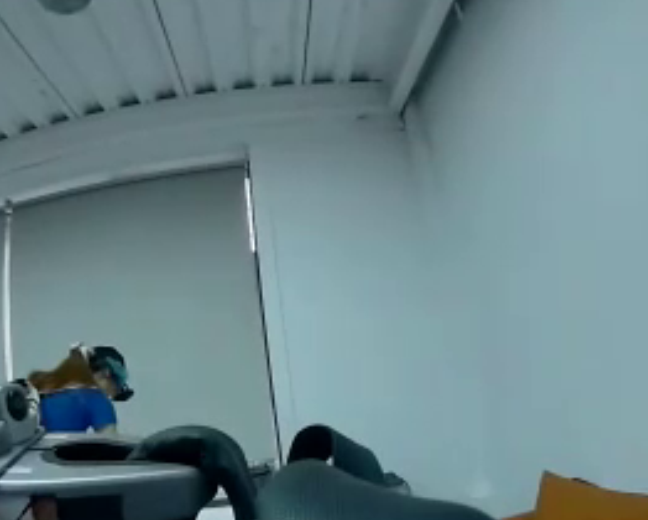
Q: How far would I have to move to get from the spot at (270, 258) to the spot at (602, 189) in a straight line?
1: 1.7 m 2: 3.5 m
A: 1: 1.7 m
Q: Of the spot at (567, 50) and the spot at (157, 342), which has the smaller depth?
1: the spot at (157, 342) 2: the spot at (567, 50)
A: 2: the spot at (567, 50)
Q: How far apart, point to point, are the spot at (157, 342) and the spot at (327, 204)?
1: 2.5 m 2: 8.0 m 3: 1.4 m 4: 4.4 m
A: 3: 1.4 m
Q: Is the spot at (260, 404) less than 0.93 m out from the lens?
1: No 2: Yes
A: 1: No
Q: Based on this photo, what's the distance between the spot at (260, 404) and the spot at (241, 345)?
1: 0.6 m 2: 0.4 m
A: 2: 0.4 m
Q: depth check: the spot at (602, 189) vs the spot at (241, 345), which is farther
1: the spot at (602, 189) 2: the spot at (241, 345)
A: 2: the spot at (241, 345)
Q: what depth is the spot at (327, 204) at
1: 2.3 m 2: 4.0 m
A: 1: 2.3 m
